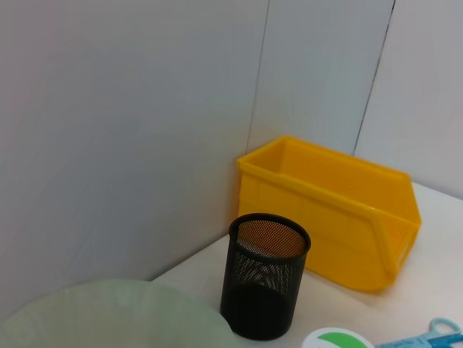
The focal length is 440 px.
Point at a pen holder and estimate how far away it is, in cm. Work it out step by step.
Position in the image: (263, 283)
Endpoints: (226, 268), (299, 286)
Apparent size = √((299 - 226)² + (286 - 268)²) = 75 px
Actual size ≈ 7.5 cm
Distance = focal length · actual size / apparent size = 440 · 7.5 / 75 = 44.0 cm
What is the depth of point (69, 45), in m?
0.330
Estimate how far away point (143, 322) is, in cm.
41.5
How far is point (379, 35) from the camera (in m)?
0.822
